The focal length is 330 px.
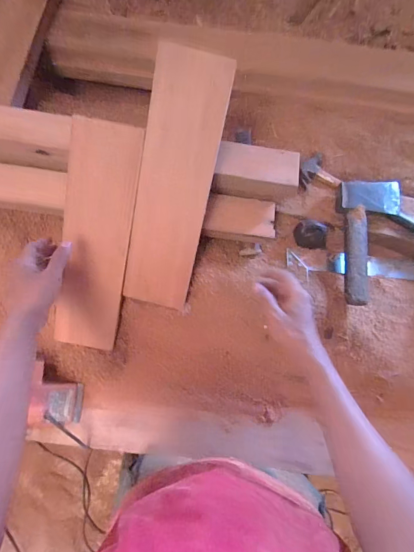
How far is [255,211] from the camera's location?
59.1 cm

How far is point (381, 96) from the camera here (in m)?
0.721

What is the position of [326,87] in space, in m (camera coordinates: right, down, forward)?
(0.263, -0.417, 0.730)

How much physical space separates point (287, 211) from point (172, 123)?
289 mm

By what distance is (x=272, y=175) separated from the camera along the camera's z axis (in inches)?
21.39

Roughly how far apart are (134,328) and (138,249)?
0.166m

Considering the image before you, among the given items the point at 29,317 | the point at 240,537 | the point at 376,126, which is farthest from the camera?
the point at 376,126

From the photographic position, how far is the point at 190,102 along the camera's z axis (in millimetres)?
467

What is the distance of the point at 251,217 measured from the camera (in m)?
0.591

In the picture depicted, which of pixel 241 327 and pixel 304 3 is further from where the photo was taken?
pixel 304 3

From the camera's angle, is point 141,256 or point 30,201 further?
point 30,201

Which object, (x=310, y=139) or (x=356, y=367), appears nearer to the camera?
(x=356, y=367)

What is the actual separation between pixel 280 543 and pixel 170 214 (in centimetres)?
43.4

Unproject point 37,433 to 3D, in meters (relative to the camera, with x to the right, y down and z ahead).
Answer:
(-0.328, 0.306, 0.642)

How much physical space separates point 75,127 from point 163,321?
13.89 inches

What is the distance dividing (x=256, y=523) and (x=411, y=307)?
0.536 metres

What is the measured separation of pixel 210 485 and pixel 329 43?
889 millimetres

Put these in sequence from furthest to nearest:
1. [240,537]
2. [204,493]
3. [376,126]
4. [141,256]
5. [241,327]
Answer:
[376,126]
[241,327]
[141,256]
[204,493]
[240,537]

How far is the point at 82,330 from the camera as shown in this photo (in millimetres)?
623

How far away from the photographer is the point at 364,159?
716mm

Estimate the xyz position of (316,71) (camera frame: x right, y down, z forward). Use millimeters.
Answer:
(244, -455, 738)

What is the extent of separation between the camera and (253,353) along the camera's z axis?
65.5 cm

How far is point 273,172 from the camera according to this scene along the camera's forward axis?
0.546m
